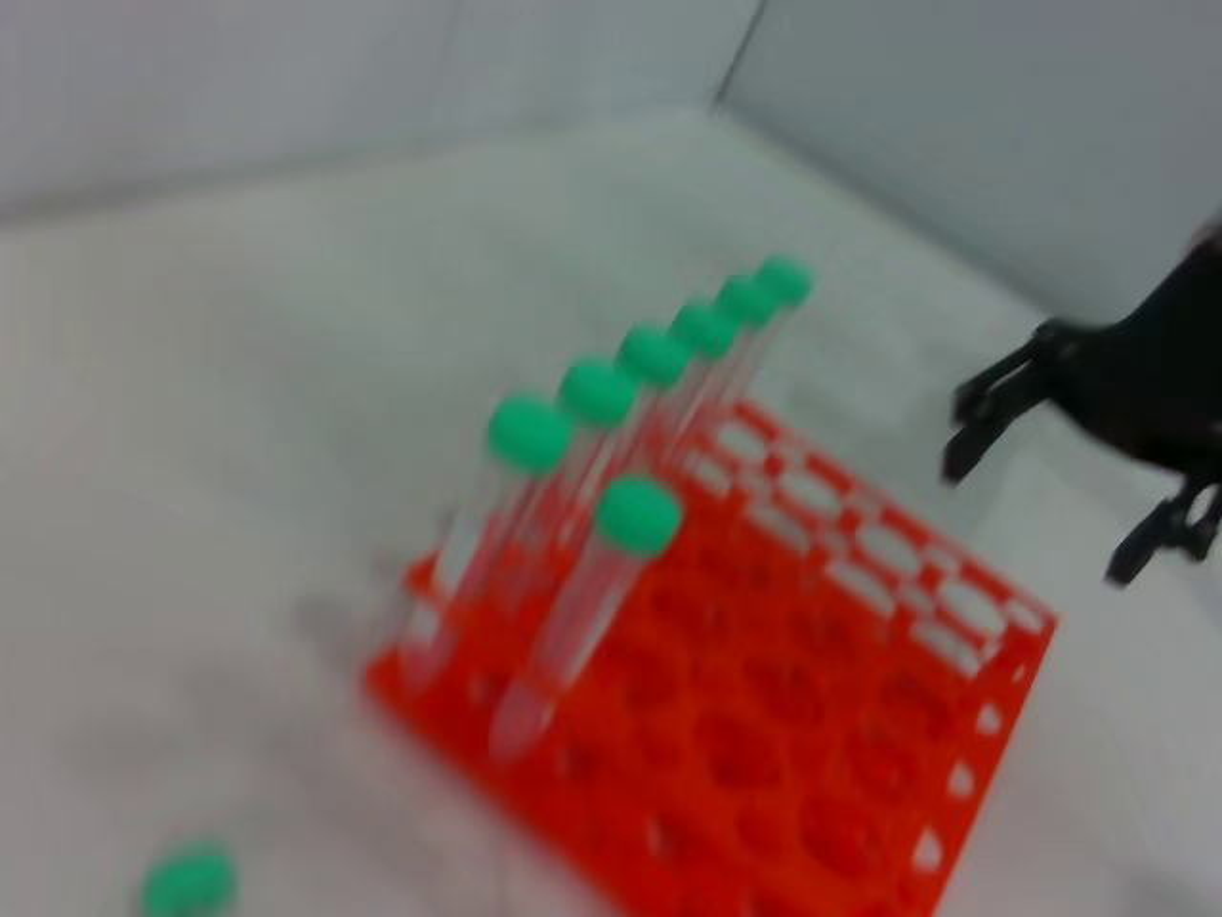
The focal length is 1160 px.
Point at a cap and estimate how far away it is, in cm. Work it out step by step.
Pixel: (638, 516)
Edges: (601, 496), (675, 533)
Size in pixels = sqrt((675 - 601)^2 + (533 - 496)^2) = 83 px
Physical size: about 2.0 cm
Depth = focal length * physical size / size in pixels = 1160 * 2.0 / 83 = 28.0 cm
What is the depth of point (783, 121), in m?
0.930
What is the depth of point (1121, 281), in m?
0.852
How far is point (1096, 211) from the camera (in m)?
0.842
